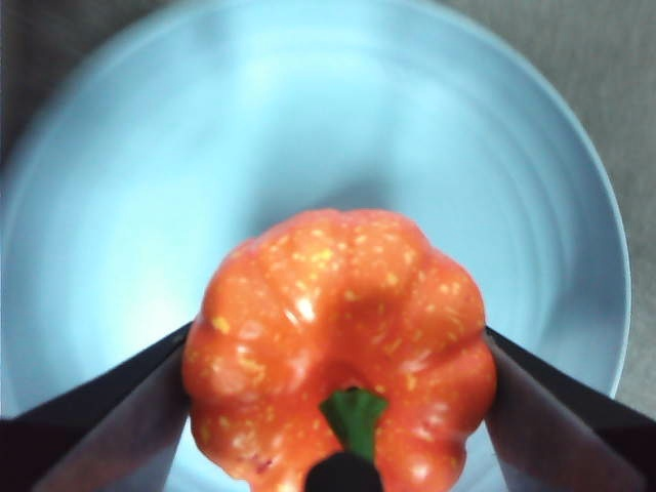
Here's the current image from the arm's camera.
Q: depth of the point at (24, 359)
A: It's 5.9in away.
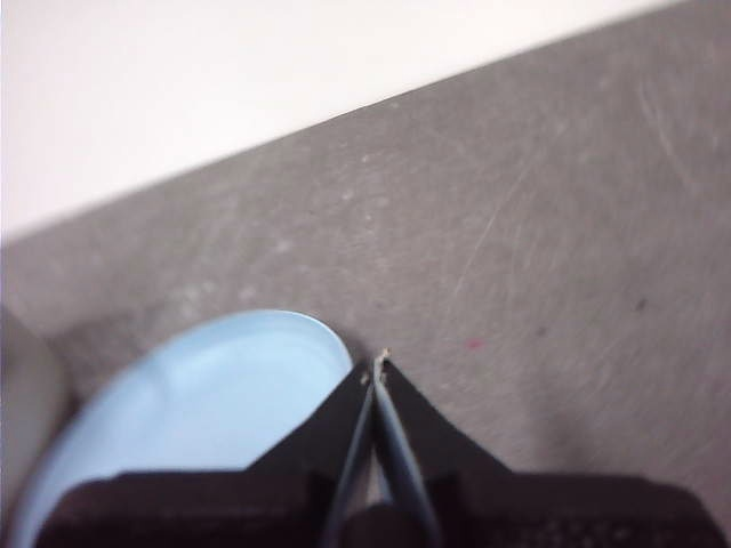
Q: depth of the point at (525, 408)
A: It's 9.9in away.
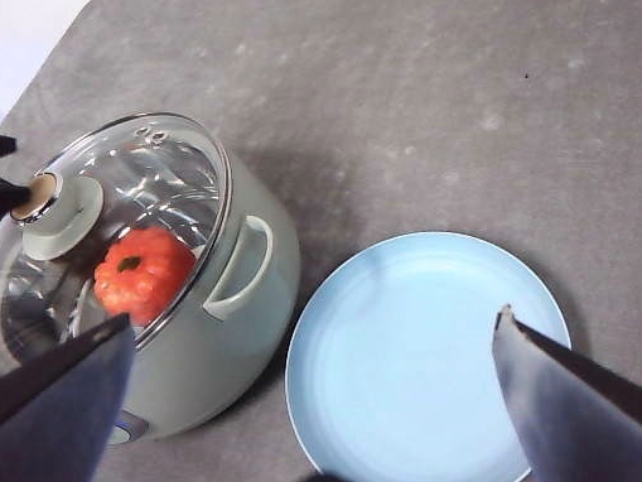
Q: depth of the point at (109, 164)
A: It's 19.5in away.
